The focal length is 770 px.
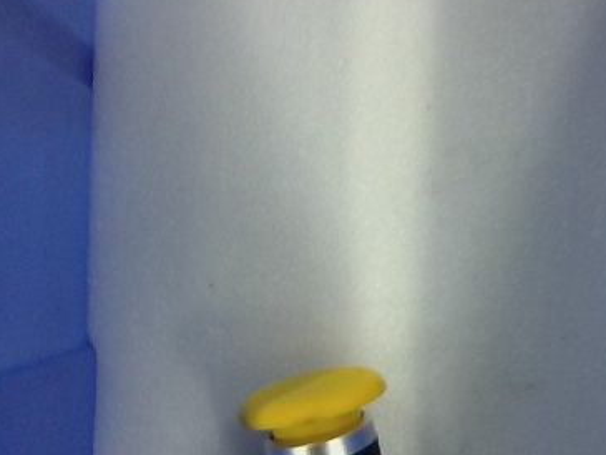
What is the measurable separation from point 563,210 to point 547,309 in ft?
0.097

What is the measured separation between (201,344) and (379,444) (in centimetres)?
6.0

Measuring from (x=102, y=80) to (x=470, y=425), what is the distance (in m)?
0.144

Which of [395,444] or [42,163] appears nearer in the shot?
[42,163]

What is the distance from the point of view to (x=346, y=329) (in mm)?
222

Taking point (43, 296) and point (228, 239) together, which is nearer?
point (43, 296)

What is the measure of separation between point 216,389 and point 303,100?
0.087 metres

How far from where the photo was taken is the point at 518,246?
0.219 metres

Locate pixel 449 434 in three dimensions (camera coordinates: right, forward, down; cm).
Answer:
(4.2, 21.8, 6.0)

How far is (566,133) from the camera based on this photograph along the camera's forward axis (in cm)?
21.9

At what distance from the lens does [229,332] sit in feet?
0.737

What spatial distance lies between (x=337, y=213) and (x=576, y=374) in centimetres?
8.4

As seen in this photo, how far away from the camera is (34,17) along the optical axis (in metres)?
0.189

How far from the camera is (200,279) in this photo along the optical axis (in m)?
0.226

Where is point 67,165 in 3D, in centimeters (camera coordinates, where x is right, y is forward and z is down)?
(-6.0, 20.9, -1.6)

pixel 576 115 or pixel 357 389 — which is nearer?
pixel 357 389

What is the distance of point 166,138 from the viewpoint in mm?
228

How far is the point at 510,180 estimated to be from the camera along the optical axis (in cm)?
22.0

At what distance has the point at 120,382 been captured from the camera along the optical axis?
22.6 cm

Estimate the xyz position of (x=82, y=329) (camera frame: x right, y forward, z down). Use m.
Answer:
(-0.061, 0.221, 0.028)

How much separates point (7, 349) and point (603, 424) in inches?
6.26
